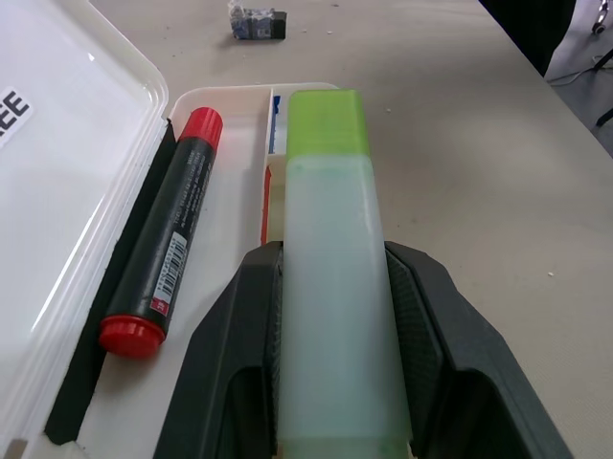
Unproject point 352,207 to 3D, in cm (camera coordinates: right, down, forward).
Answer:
(1.2, -0.6, 9.7)

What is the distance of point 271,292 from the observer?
0.07m

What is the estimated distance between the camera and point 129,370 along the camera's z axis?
0.11 meters

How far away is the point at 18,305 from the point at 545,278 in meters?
0.17

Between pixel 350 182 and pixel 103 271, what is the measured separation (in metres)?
0.08

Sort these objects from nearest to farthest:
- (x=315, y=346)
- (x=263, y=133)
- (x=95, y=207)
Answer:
(x=315, y=346), (x=95, y=207), (x=263, y=133)

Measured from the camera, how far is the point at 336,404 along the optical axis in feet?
0.23

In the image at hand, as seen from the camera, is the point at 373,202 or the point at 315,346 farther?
the point at 373,202

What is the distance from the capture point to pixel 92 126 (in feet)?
0.47

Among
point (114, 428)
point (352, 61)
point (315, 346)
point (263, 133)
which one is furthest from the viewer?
point (352, 61)

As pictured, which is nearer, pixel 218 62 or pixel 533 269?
pixel 533 269

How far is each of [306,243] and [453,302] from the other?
0.122ft

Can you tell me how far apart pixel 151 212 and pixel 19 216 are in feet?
0.12

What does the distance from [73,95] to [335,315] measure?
0.13 m

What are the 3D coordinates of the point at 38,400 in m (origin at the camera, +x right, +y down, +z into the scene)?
(-0.063, 0.040, 0.087)

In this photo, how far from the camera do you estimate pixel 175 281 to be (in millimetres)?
118

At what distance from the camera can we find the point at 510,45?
26.9 centimetres

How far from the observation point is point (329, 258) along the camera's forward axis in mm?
88

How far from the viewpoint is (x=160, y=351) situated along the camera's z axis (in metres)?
0.12

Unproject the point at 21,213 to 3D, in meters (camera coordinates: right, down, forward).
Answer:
(-0.083, -0.005, 0.108)

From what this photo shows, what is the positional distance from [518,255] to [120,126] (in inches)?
6.57

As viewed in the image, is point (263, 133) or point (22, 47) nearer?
point (22, 47)

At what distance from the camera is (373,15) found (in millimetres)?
309
